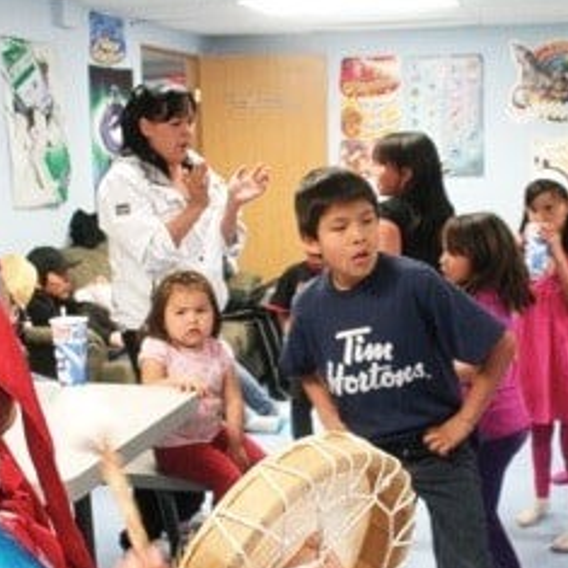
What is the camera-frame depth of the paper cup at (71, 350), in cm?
220.5
